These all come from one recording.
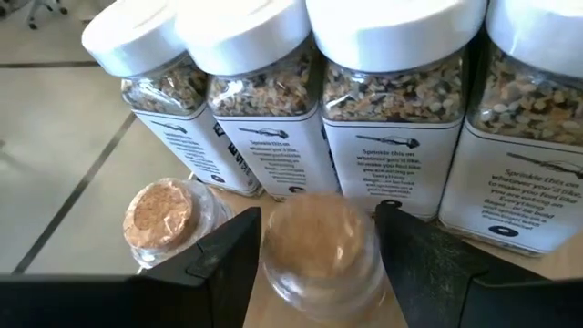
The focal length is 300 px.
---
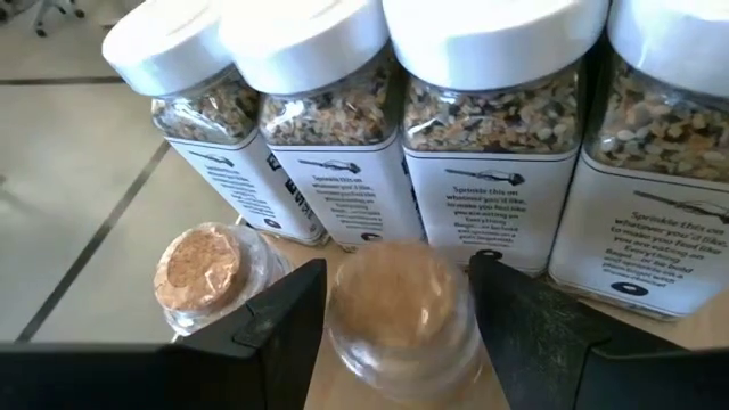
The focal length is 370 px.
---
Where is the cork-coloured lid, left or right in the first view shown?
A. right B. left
B
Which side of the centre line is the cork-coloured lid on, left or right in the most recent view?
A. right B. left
B
